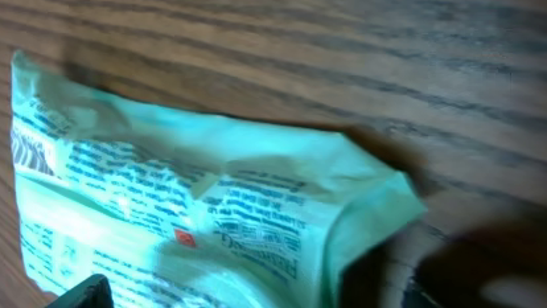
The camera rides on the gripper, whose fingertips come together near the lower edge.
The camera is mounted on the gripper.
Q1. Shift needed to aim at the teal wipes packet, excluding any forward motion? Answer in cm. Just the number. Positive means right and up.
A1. [-0.7, 1.6]

